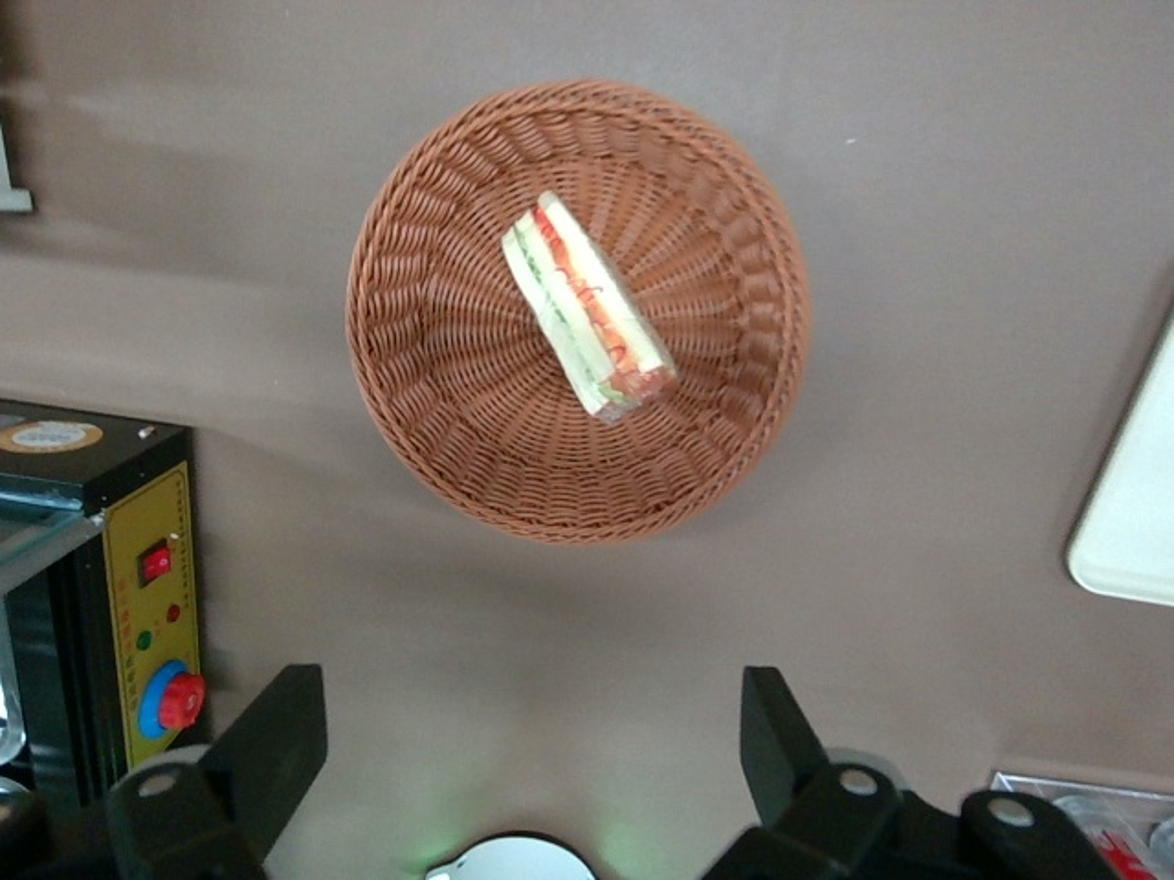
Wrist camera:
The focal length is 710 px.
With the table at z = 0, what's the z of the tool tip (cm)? 36.6
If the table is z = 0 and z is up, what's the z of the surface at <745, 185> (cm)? 5.6
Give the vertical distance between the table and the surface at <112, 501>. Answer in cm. 10.1
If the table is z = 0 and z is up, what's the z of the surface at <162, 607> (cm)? 6.0
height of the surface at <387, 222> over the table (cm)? 5.3
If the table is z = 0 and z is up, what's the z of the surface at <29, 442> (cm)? 7.4
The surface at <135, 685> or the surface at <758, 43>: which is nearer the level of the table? surface at <758, 43>
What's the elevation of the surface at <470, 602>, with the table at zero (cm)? 0.0
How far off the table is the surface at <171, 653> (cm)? 5.5
